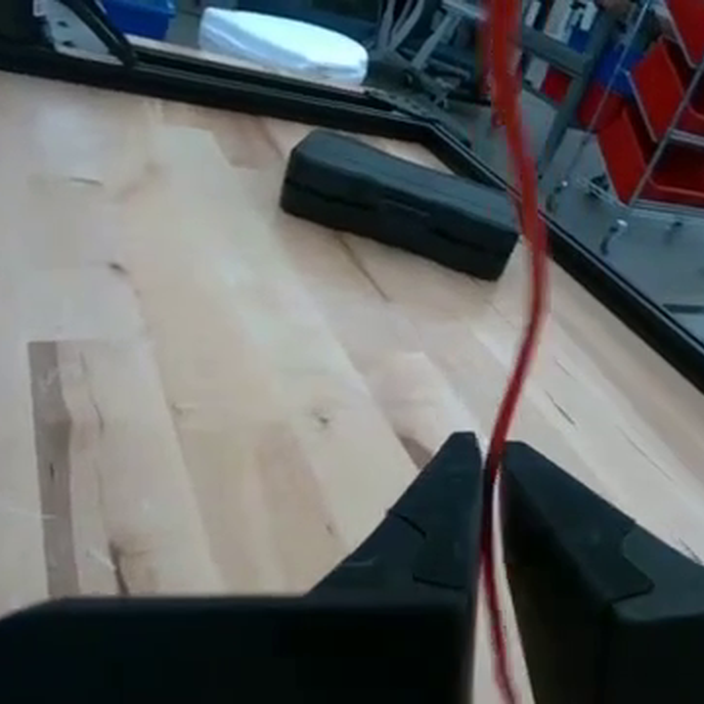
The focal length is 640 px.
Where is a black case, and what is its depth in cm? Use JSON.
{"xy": [356, 188], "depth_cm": 40.4}
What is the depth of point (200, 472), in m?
0.221
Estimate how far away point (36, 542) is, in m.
0.181
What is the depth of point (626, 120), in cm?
298.0
